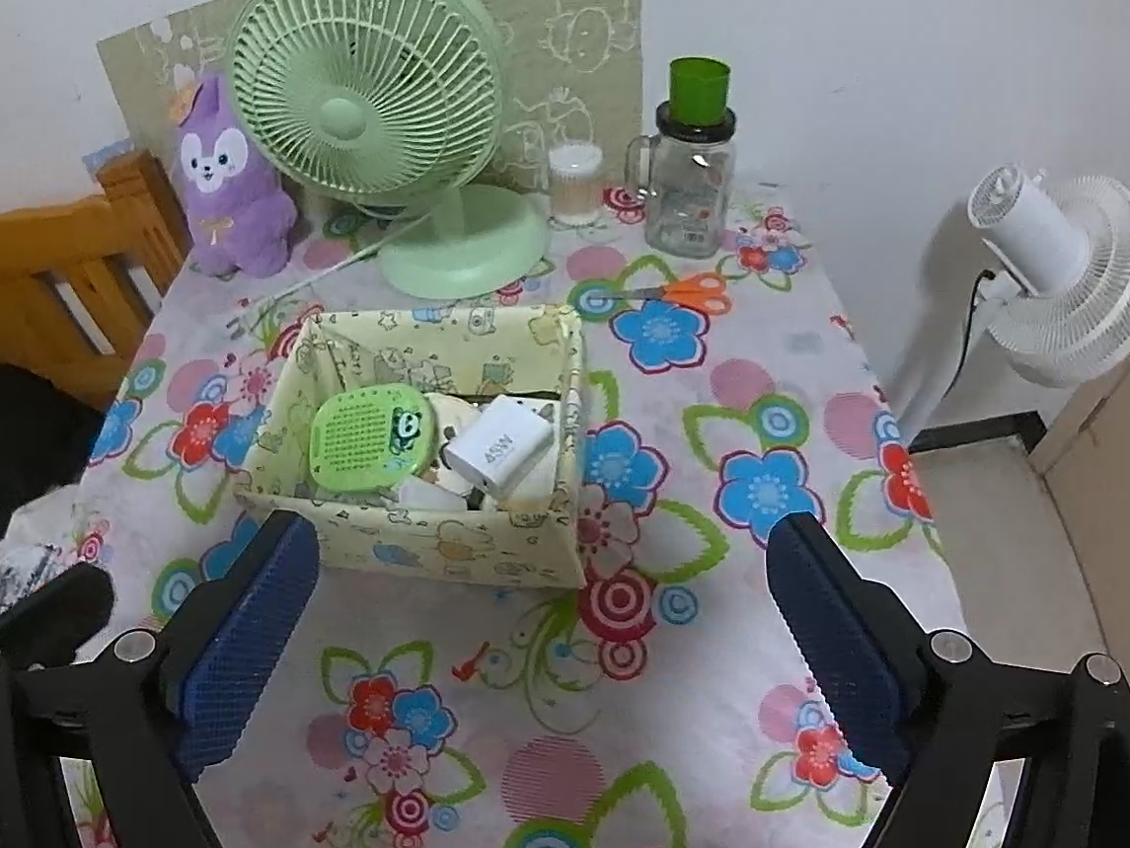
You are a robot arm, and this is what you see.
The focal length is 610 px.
Question: Which should a helper touch first if told to work through the objects from right to left in this photo, the white charger block at column 493, row 454 or the white floor fan at column 1052, row 285?
Answer: the white floor fan

Question: If paint floods the photo upward from the bottom, does the white floor fan at column 1052, row 285 stay clear of it longer than the white charger block at column 493, row 454?
Answer: yes

Question: Is the claim 'the green desk fan at column 367, row 75 is nearer the camera than the white floor fan at column 1052, row 285' false?
Answer: no

Question: If a banner gradually covered the image from the top down, which of the green desk fan at column 367, row 75 or the white charger block at column 493, row 454 would be hidden first?
Answer: the green desk fan

Question: Which is safer from a crop that removes the top part of the photo, the green desk fan at column 367, row 75 or the white floor fan at column 1052, row 285?
Answer: the white floor fan

